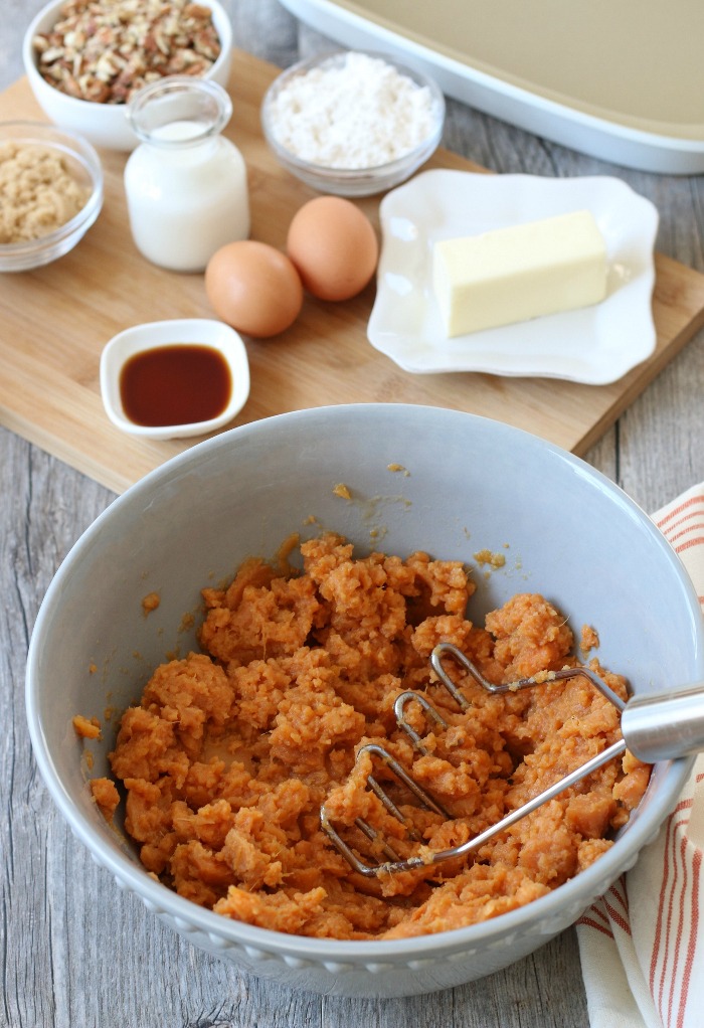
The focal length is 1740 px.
need distance the white scalloped plate at pixel <537, 337> to the stick of butter at pixel <519, 273>
a) 72 mm
b) 36 mm
b
Work out how far the stick of butter is from the camera's viewpoint.
a) 1672 mm
b) 900 mm
c) 484 mm
b
From the image, estimate how long the glass milk bottle really is.
a) 37 mm
b) 176 mm
c) 62 mm
d) 105 mm
d
Edge to edge, how wide is the white scalloped plate?
a) 240 mm
b) 88 mm
c) 146 mm
c
How far is it from the white bowl of flour at pixel <354, 121> over to the glass milk bottle at pixel <184, 174>?
a) 38 mm
b) 119 mm
c) 67 mm
b
How wide must the gripper open to fit around the white bowl of flour at pixel <354, 121>?
a) 48 mm
b) 101 mm
b
Would a ruler show the brown egg at pixel <333, 247> as wider than 90 mm?
a) No
b) Yes
a
